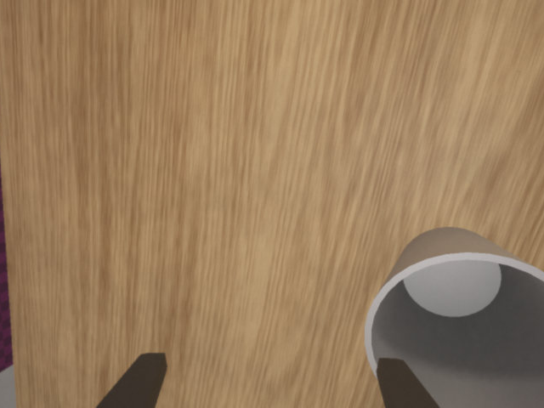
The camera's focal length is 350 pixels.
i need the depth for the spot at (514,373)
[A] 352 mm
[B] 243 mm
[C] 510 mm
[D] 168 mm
[D]
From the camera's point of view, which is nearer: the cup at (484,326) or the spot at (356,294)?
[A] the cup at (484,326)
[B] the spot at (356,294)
[A]
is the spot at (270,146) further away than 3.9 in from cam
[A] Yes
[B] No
[A]
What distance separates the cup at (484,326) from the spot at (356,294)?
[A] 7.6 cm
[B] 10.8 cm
[A]
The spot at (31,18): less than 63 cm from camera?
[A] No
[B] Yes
[B]
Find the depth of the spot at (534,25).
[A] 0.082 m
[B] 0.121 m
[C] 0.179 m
[C]
